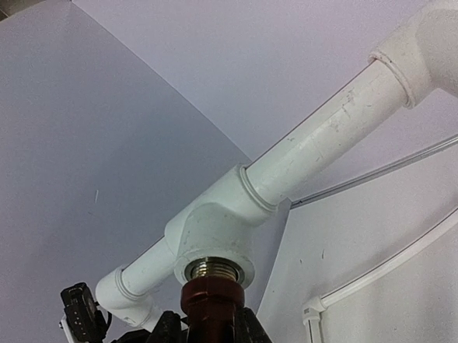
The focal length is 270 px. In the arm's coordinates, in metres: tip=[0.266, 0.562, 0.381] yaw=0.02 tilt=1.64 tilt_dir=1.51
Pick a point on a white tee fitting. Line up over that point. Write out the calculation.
White tee fitting: at (421, 52)
Going straight down, the gripper lands at: (211, 321)
Offset right in the picture ~ 0.141 m
Offset up in the picture ~ 0.023 m
Picture right, in the arm's axes = (cos(yaw), sin(yaw)) = (cos(0.02), sin(0.02)) = (1.000, 0.020)
Picture up, in the arm's axes = (-sin(yaw), cos(yaw)) = (-0.020, 1.000)
Move = offset right * picture right + offset up * picture up = 0.141 * (1.000, 0.020) + 0.023 * (-0.020, 1.000) = (0.141, 0.026) m
Target = tip + move = (0.266, 0.562) + (0.141, 0.026) = (0.407, 0.588) m
Distance to move = sqrt(0.141**2 + 0.026**2) = 0.143 m
Lined up to begin with (within 0.02 m)? 0.143 >= 0.02, so no
